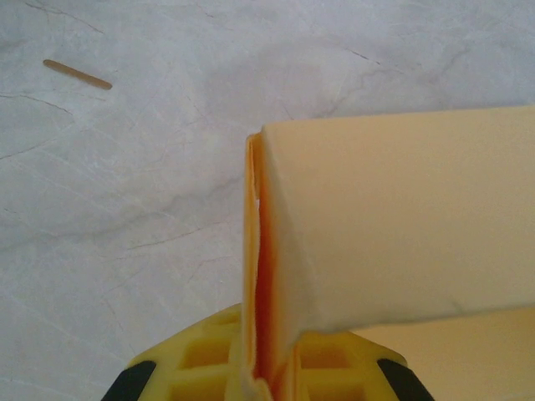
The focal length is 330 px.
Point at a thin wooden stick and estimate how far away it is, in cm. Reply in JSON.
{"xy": [77, 73], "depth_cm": 17.2}
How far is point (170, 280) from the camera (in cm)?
13.7
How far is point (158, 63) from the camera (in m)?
0.178
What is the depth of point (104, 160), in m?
0.155
